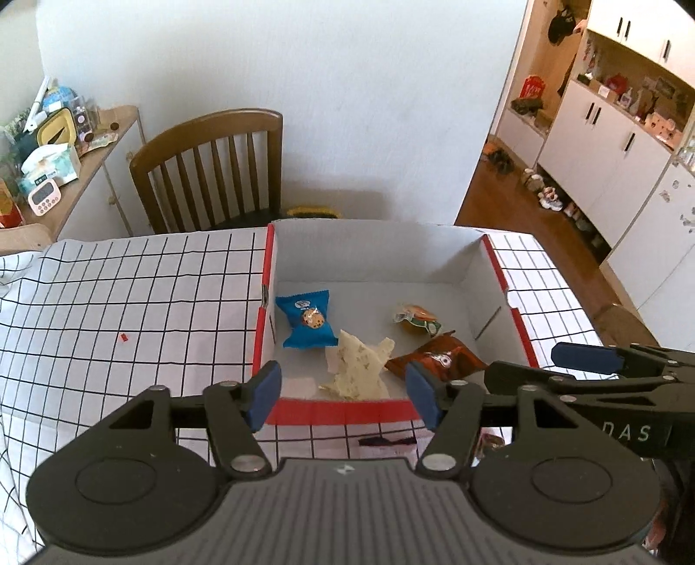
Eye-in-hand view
(1) Find the distance between pixel (216, 134) and pixel (403, 290). I need it in m.
Solution: 0.690
(2) From where this photo was taken, how far away is pixel (280, 440)? I need it in m.
Solution: 0.323
(3) Please tell me the depth of pixel (216, 134) as seen from the camera. I need it in m.
Solution: 0.777
(4) farther from camera: pixel (143, 377) than pixel (540, 355)? Yes or no?
Solution: No
(5) distance camera pixel (591, 143)
I need it in m.
Solution: 1.562
(6) Say the depth of pixel (403, 290). I need it in m.
Solution: 0.464
